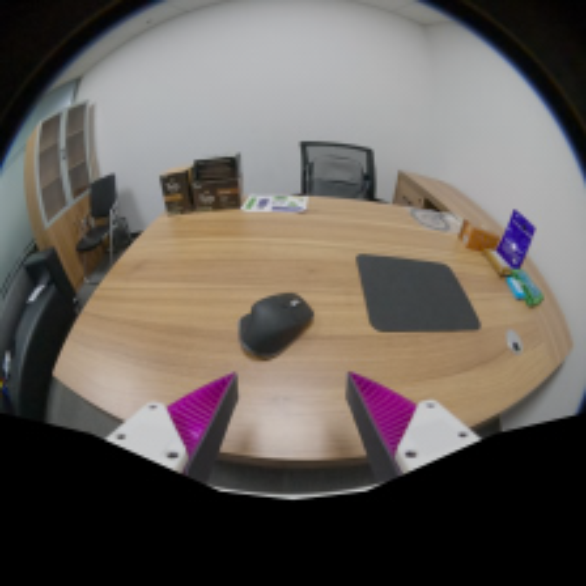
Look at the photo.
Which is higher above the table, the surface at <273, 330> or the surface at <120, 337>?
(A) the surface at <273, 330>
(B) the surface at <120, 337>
(A) the surface at <273, 330>
